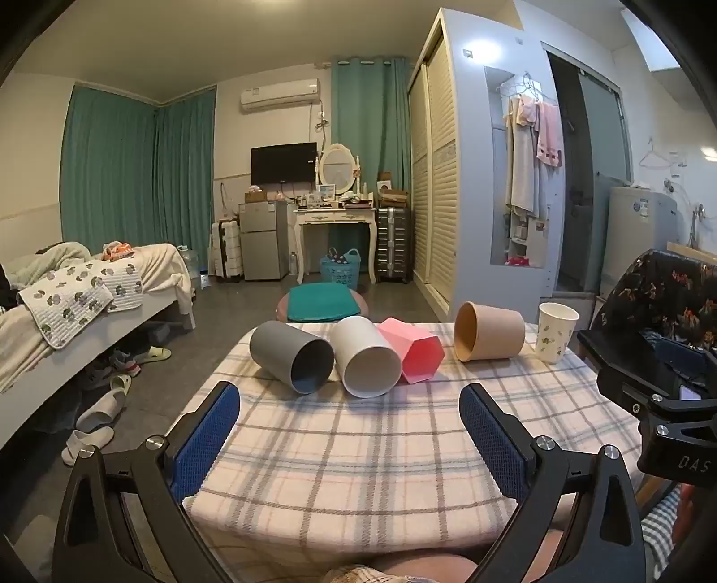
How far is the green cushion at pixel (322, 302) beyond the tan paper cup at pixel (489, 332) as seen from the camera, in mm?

418 millimeters

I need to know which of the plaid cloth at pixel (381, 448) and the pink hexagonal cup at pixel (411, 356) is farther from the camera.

The pink hexagonal cup

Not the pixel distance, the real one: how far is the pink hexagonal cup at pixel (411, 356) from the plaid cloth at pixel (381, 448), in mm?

121 millimeters

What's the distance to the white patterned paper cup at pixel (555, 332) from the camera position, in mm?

325 millimeters

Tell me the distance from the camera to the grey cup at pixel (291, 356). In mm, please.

298 millimeters

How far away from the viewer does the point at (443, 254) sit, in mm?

1684 millimeters

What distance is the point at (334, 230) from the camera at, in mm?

2712 millimeters

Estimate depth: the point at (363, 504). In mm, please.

180 millimeters

